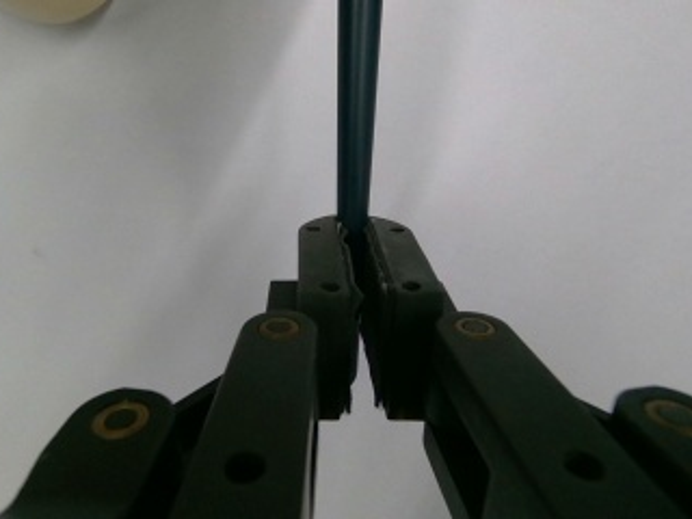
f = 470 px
From the look of it, the spot at pixel (100, 405) is 2.3 in from the camera.
Measured from the camera, the spot at pixel (22, 418) is 5.5 in away.
In camera coordinates, the spot at pixel (174, 176) has a depth of 5.6 in.
